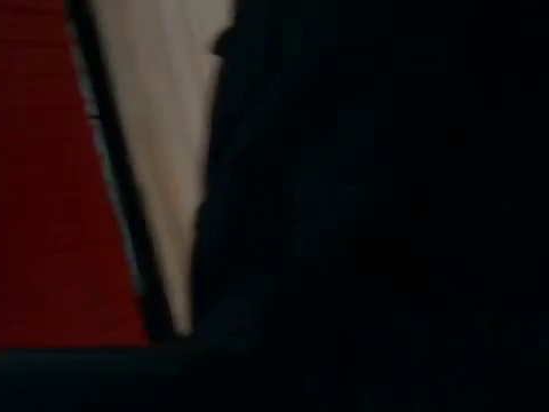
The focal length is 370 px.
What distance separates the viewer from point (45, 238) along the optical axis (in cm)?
38.5

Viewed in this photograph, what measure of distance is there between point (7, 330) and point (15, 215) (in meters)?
0.11

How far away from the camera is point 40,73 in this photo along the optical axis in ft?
1.31

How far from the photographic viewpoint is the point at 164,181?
1.351 ft

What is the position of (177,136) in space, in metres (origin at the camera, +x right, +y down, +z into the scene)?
(-0.097, -0.070, 0.375)

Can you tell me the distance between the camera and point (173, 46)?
35.0 centimetres

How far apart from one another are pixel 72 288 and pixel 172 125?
205 mm

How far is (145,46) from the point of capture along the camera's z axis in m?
0.38

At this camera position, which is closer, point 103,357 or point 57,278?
point 103,357

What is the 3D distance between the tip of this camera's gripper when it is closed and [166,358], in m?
0.08

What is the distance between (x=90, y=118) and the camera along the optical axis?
43.3 centimetres

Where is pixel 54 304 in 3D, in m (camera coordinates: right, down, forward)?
(-0.228, 0.102, 0.385)

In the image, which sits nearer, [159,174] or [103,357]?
[103,357]

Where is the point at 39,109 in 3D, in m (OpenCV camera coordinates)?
(-0.248, -0.102, 0.395)

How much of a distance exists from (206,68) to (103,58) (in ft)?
0.64

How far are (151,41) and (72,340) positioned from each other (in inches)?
12.63

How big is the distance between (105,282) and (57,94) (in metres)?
0.21

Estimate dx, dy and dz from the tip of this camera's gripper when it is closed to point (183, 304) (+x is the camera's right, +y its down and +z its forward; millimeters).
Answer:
(-121, 97, 331)

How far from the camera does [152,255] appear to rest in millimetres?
464

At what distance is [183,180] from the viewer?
0.39 metres

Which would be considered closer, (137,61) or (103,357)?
(103,357)

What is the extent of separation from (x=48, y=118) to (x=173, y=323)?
27.5 cm

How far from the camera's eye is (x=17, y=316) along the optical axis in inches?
14.25

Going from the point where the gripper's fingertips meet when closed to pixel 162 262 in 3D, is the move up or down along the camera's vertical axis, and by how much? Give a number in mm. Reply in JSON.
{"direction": "down", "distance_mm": 49}

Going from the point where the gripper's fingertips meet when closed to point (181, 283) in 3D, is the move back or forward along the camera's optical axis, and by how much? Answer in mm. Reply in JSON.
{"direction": "forward", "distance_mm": 324}
